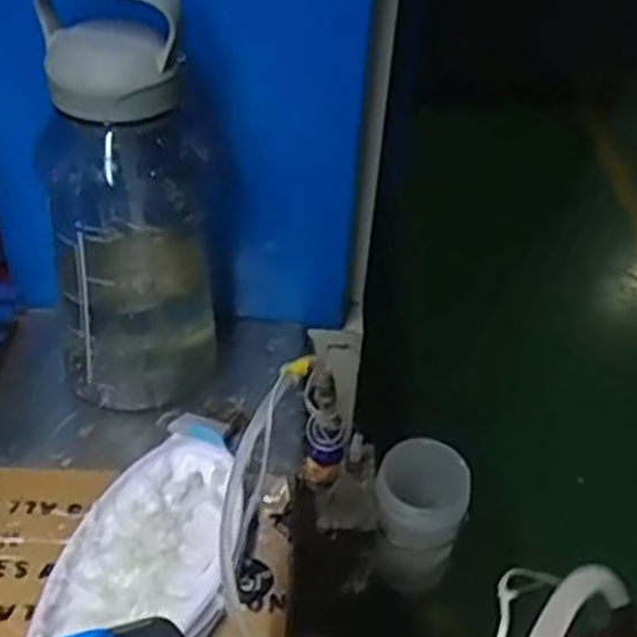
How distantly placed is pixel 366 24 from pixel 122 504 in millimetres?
352

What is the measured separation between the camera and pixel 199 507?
0.54 meters

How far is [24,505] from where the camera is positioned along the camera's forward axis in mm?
573

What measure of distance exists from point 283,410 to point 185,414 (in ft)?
0.25

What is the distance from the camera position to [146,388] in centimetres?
64.0

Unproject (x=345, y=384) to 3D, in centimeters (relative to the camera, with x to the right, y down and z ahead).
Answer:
(2.6, 6.1, 78.3)

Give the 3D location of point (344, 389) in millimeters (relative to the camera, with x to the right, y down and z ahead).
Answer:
(25, 65, 785)

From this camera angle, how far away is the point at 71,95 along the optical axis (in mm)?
507

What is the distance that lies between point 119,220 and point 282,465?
21.0 cm

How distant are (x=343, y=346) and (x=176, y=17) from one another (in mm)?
361

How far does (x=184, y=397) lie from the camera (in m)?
0.67

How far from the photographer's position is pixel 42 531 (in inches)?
21.95

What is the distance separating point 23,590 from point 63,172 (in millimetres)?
259

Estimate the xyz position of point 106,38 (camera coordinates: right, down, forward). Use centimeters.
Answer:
(-12.6, -16.7, 50.2)

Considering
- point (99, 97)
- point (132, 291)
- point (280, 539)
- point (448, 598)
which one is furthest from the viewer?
point (448, 598)

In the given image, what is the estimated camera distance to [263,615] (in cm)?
52.4

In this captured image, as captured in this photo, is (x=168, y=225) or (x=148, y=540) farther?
(x=168, y=225)

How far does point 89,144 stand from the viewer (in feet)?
1.76

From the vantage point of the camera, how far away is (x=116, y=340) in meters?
0.61

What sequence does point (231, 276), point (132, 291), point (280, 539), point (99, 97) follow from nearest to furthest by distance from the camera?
point (99, 97), point (280, 539), point (132, 291), point (231, 276)

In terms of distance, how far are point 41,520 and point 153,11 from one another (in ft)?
1.09

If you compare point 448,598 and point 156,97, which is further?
point 448,598

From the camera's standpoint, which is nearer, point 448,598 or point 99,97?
point 99,97
